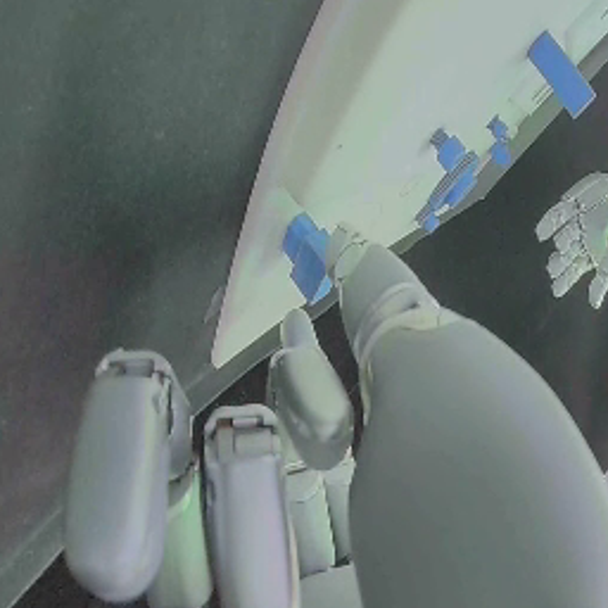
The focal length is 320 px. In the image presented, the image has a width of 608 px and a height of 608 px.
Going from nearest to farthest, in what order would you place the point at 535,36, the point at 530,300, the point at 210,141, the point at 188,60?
the point at 188,60
the point at 210,141
the point at 535,36
the point at 530,300

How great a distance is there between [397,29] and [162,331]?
0.387 ft

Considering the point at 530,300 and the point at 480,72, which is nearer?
the point at 480,72

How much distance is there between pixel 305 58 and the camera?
3.17 inches

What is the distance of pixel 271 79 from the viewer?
0.267 ft

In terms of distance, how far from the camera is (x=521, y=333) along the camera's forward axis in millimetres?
956

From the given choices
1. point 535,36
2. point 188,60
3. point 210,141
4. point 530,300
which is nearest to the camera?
point 188,60

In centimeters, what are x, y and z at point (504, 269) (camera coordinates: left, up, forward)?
(-67.9, 11.7, 95.9)

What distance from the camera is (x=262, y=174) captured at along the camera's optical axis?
0.107 metres

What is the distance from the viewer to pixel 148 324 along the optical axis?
12.0 cm

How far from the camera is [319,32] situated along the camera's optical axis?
7.5 cm

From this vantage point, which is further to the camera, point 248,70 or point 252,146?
point 252,146

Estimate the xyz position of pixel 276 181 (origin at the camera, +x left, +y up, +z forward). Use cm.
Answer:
(1.0, 3.2, 10.6)

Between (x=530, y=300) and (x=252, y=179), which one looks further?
(x=530, y=300)

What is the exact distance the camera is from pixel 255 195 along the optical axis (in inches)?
4.44

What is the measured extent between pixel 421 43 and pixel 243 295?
0.113 m

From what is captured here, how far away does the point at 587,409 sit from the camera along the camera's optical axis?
0.858 meters

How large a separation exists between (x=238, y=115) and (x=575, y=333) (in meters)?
1.252

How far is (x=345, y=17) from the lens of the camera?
0.227ft

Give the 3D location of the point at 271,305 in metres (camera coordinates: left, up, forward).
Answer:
(0.020, 0.000, 0.199)

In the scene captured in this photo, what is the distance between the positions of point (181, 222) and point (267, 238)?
4.0 cm

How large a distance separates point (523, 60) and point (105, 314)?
8.19 inches

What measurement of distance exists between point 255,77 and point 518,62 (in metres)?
0.143
